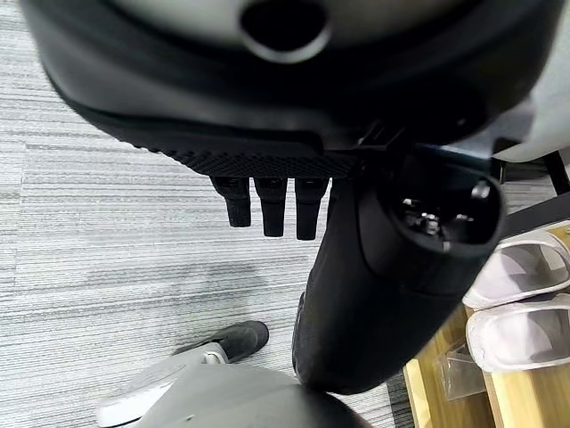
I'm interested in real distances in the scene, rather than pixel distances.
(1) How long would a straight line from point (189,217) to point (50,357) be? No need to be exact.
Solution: 348 mm
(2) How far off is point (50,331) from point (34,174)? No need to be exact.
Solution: 299 mm
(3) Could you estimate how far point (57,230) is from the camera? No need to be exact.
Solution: 520 mm
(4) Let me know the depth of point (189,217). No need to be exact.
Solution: 577 mm
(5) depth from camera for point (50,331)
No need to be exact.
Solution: 493 mm
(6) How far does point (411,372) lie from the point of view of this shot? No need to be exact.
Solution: 554 mm
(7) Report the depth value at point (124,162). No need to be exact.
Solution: 565 mm
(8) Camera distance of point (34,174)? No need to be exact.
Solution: 522 mm
